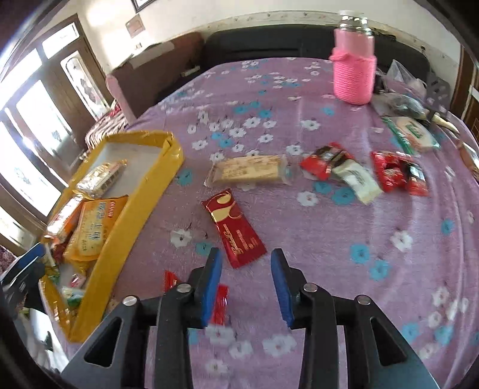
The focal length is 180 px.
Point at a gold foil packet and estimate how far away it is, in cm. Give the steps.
Location: (270, 169)
Edge pixels: (208, 172), (289, 169)
Apparent span = √((289 − 208)² + (172 − 169)²) = 81 px
True span ≈ 9.5 cm
Distance = focal length × true span ÷ apparent span = 180 × 9.5 ÷ 81 = 21.1 cm
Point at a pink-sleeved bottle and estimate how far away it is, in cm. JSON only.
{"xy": [358, 73], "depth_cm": 20.2}
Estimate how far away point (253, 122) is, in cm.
26.0
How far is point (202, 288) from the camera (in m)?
0.074
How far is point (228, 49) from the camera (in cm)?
106.9
